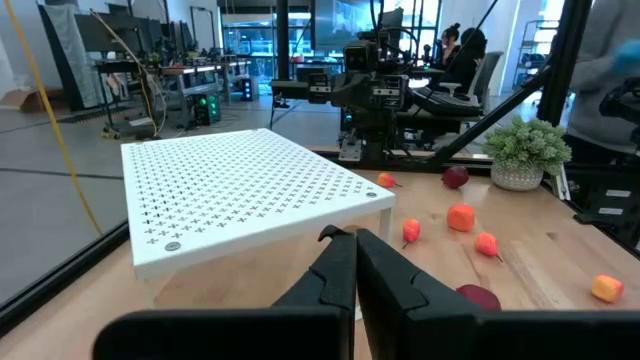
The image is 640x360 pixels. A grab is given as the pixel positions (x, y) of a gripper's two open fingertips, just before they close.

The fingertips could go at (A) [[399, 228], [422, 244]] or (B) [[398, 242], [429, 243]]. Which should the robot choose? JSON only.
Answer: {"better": "A", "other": "misses"}

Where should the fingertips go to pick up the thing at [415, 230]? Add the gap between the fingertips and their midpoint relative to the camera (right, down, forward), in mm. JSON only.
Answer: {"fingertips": [[395, 233], [425, 238]], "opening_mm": 44, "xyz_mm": [131, 78, 480]}

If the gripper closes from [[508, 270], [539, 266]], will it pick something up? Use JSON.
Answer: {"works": false, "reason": "misses"}

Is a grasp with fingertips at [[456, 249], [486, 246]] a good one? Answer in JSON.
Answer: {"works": false, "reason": "finger_hits_object"}

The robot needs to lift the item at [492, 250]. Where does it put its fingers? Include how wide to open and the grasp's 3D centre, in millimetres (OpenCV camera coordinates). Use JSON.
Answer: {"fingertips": [[467, 244], [504, 254]], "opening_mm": 48, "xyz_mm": [229, 92, 451]}

